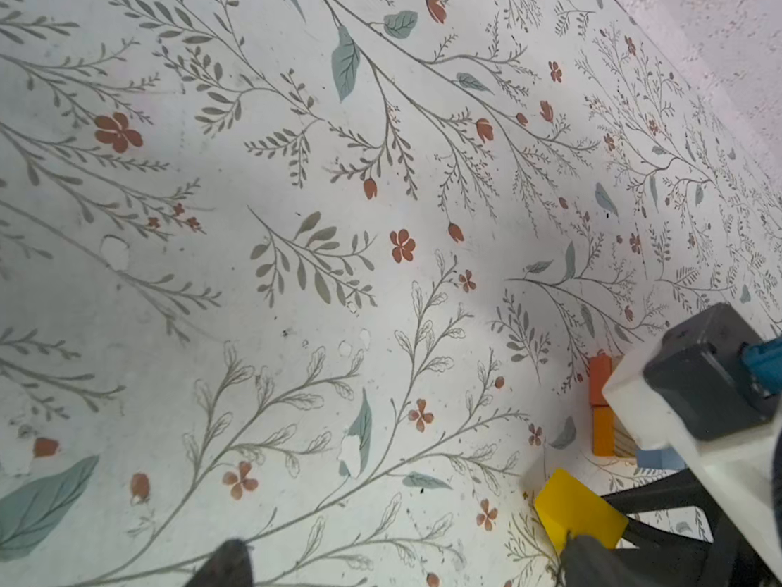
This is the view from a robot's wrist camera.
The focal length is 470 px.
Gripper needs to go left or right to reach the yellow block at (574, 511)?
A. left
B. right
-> B. right
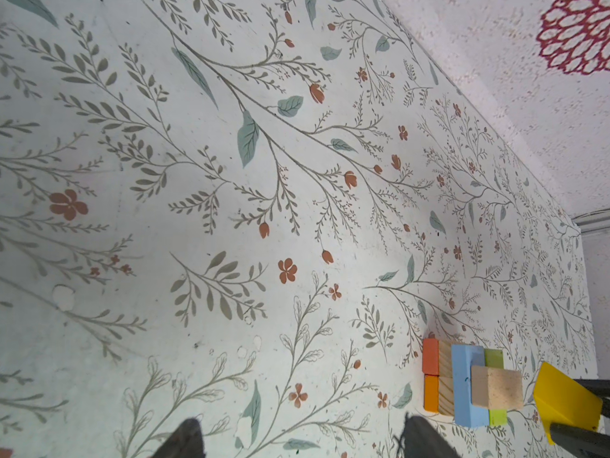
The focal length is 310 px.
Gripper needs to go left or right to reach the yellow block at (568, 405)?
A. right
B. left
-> A. right
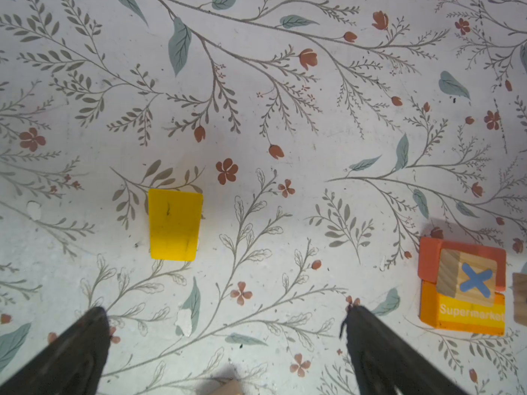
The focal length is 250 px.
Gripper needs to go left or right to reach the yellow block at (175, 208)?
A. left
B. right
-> A. left
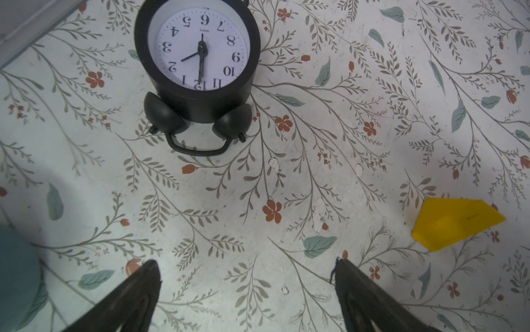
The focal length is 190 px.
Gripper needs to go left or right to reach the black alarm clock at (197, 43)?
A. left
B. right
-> A. left
